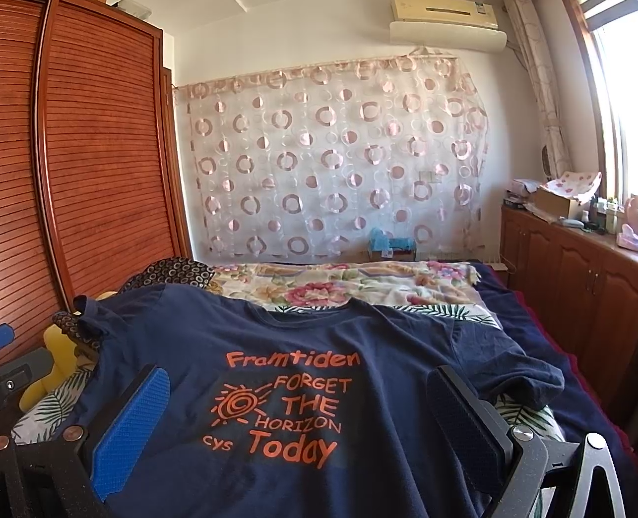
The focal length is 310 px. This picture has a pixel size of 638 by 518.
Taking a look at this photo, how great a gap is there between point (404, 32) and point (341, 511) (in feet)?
7.908

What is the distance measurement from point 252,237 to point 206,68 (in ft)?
4.785

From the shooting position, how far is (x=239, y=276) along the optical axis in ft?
4.974

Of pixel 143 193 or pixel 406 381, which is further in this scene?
pixel 143 193

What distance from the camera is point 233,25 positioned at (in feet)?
6.353

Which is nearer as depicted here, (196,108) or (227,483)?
(227,483)

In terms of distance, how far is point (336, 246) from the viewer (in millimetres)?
2320

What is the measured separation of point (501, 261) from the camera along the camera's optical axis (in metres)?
2.114

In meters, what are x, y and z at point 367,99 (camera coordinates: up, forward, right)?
(1.134, 2.001, 0.356)

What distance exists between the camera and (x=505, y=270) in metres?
1.994

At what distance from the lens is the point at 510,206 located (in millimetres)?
1948

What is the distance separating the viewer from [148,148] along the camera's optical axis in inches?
46.51

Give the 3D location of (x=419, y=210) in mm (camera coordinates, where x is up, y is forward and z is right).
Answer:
(356, 2163, 728)

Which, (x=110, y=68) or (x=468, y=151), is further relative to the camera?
(x=468, y=151)

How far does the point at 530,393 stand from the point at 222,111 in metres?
2.442

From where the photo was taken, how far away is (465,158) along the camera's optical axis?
199.7 cm

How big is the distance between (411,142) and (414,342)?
1961 mm

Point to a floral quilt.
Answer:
(349,290)
